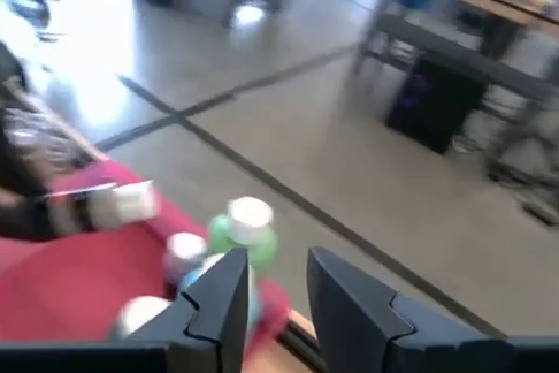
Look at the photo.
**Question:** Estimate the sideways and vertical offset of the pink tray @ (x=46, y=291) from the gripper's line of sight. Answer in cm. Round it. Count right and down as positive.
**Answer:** -20, 15

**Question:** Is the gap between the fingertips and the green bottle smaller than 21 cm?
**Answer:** yes

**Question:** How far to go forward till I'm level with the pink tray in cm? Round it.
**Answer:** 21

